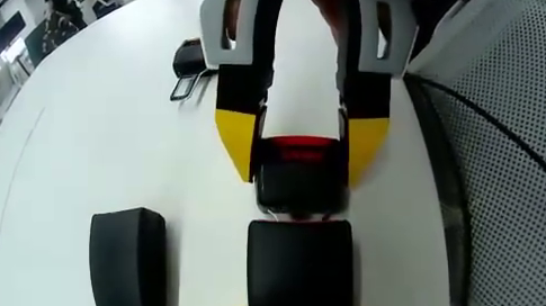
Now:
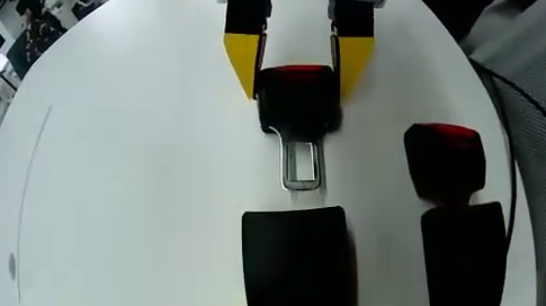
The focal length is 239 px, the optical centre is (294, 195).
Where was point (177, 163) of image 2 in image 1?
[99, 161]
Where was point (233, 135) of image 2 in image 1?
[136, 141]
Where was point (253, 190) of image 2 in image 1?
[135, 186]
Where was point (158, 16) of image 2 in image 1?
[131, 34]
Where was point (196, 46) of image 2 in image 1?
[142, 65]
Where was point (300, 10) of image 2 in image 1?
hidden
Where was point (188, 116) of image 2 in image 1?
[116, 124]
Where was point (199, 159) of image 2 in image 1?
[112, 158]
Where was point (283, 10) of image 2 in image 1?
hidden
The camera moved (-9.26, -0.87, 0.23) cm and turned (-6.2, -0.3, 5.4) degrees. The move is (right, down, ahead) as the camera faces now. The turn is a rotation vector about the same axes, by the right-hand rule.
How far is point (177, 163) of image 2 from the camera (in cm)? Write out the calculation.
Match in image 1: (99, 161)
Lens distortion: too large to triangulate
Estimated depth ≈ 15.1 cm
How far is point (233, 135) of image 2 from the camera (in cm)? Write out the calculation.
Match in image 1: (136, 141)
Lens distortion: too large to triangulate
Estimated depth ≈ 15.5 cm
